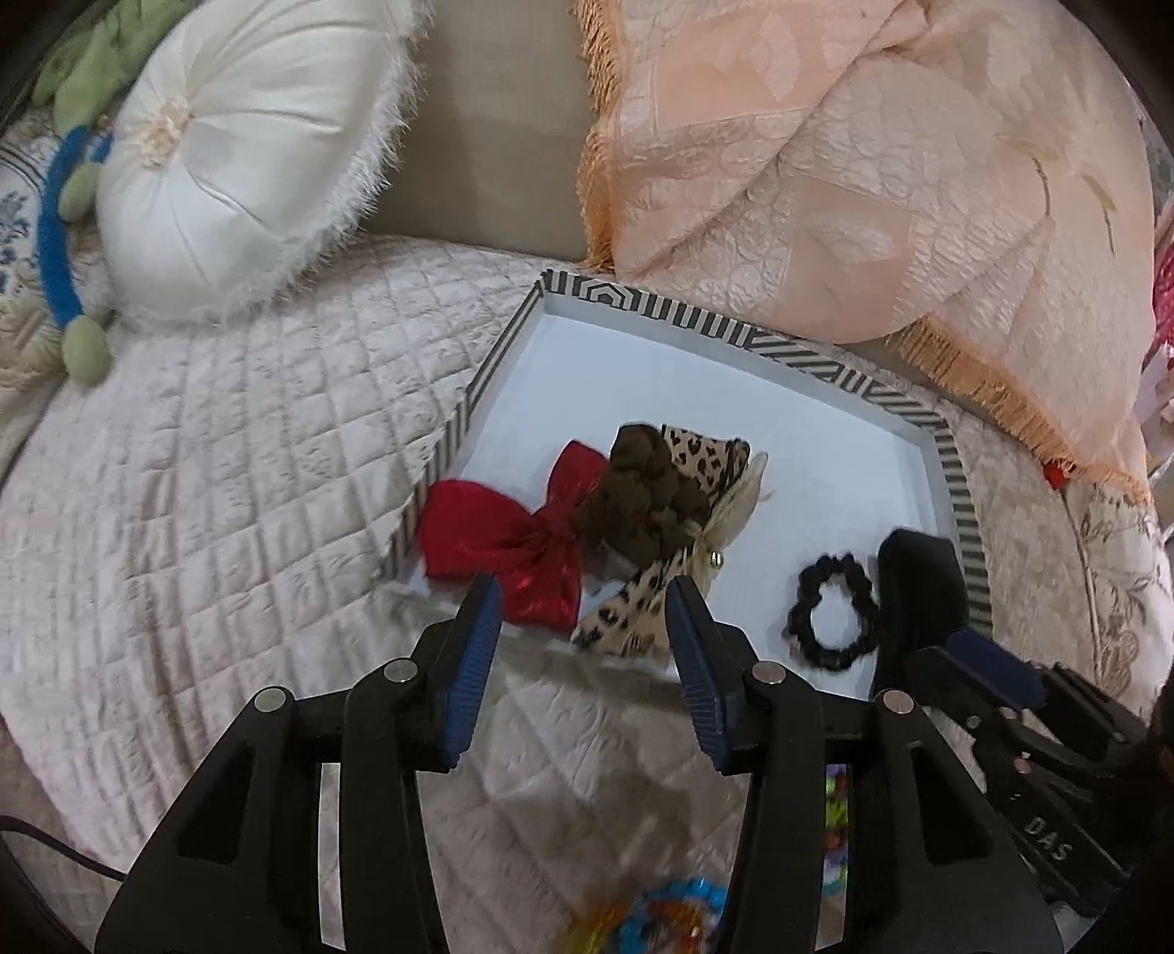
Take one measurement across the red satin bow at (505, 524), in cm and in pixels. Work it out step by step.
True size ≈ 6.7 cm
Opposite edges: (423, 509), (576, 538)
Size in pixels = sqrt((576 - 423)^2 + (538 - 509)^2) = 156 px
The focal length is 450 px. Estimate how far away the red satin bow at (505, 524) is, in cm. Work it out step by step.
Depth = focal length * true size / size in pixels = 450 * 6.7 / 156 = 19.3 cm
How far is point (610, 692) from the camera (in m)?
0.182
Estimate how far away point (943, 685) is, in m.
0.113
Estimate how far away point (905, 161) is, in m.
0.214
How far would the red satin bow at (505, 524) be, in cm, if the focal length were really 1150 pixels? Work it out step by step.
Depth = focal length * true size / size in pixels = 1150 * 6.7 / 156 = 49.4 cm
